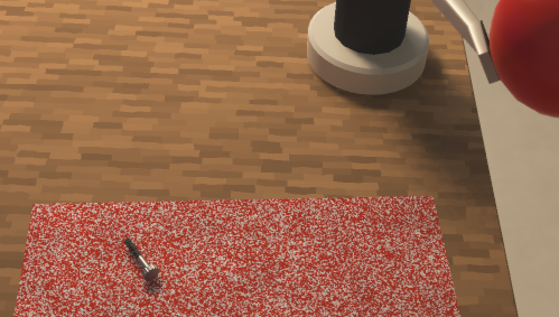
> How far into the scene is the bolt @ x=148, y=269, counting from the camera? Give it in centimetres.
75.5cm.
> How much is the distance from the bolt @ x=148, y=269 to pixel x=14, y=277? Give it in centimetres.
11.1cm.
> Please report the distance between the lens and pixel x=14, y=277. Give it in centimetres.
76.3cm.
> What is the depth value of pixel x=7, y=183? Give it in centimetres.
83.5cm.
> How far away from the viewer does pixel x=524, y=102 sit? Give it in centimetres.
39.1cm.
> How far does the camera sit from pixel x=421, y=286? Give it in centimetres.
76.8cm.
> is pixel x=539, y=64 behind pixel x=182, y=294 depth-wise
No.
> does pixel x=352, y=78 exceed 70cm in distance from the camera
Yes.
